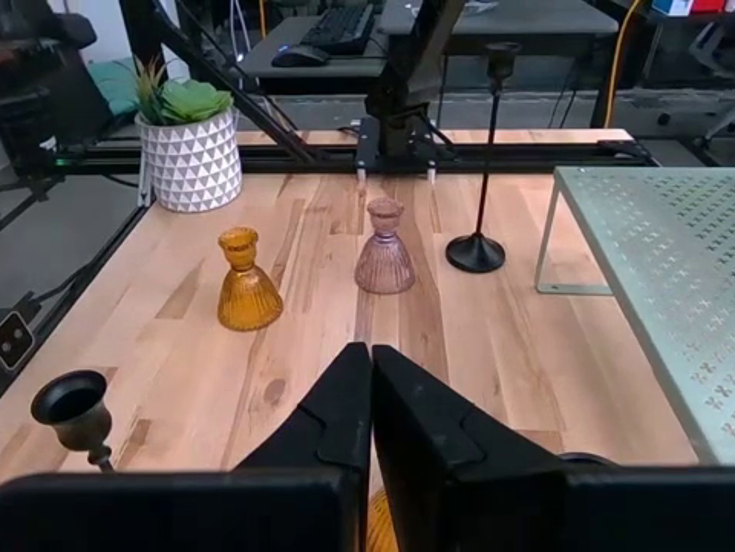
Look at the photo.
Please tell me the depth of the spot at (x=143, y=269) as seen from the camera. Report lengths in inches. Leave out the unit. -> 23.5
Which is nearer to us in this shot, the spot at (x=276, y=216) or the spot at (x=720, y=348)? -> spot at (x=720, y=348)
Work out how far the spot at (x=380, y=525) is from the camera's viewpoint. Report lengths in inches. Leave out the unit. -> 12.9
I'm trying to tell which is farther from the camera, the spot at (x=732, y=384) or the spot at (x=663, y=42). -> spot at (x=663, y=42)
does the camera sit more than 50 inches from the spot at (x=39, y=163) -> No.
what's the real distance the spot at (x=720, y=348) to the spot at (x=663, y=42)
Report lengths in inches. Leave out the unit. -> 122.0
